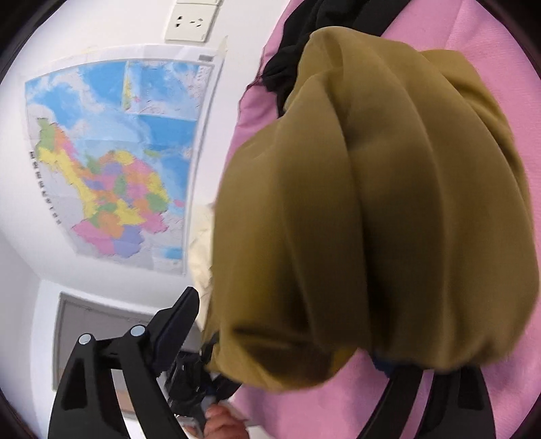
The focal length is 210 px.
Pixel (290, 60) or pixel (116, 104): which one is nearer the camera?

pixel (290, 60)

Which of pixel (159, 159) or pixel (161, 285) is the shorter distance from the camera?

pixel (159, 159)

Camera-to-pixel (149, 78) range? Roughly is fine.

approximately 11 inches

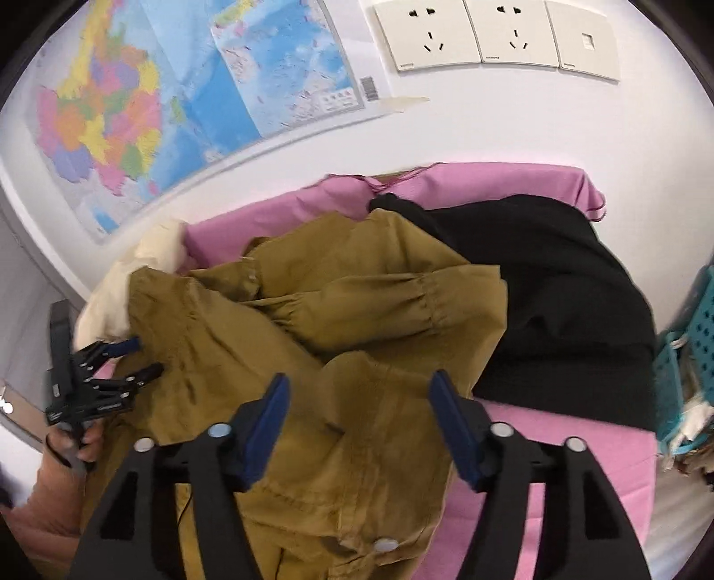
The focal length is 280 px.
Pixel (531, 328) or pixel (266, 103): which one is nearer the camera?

pixel (531, 328)

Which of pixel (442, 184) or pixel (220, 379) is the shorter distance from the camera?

pixel (220, 379)

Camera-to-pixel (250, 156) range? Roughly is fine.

approximately 12 inches

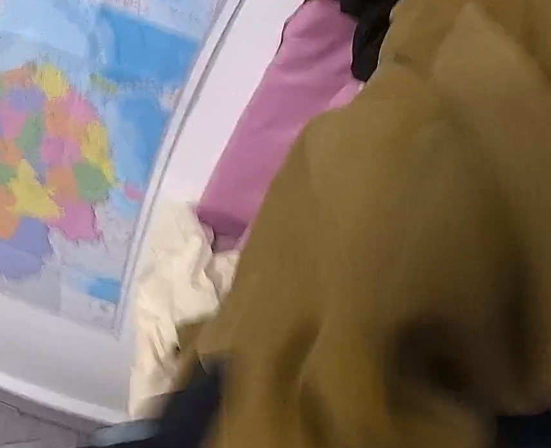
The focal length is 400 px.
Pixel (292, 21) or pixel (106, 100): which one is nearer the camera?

pixel (292, 21)

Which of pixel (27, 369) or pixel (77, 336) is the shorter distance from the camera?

pixel (77, 336)

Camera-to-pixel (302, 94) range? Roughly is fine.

approximately 18 inches

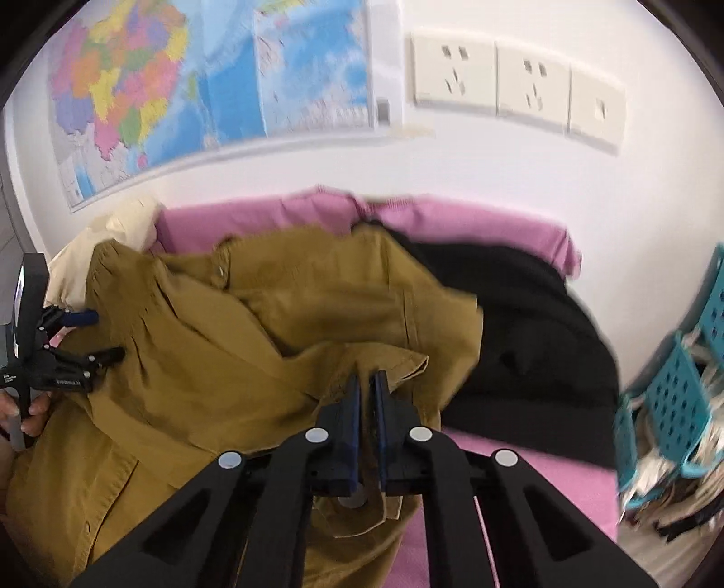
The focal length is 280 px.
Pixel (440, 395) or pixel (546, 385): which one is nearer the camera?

pixel (440, 395)

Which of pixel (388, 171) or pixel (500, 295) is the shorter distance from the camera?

pixel (500, 295)

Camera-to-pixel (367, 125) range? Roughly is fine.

approximately 10 inches

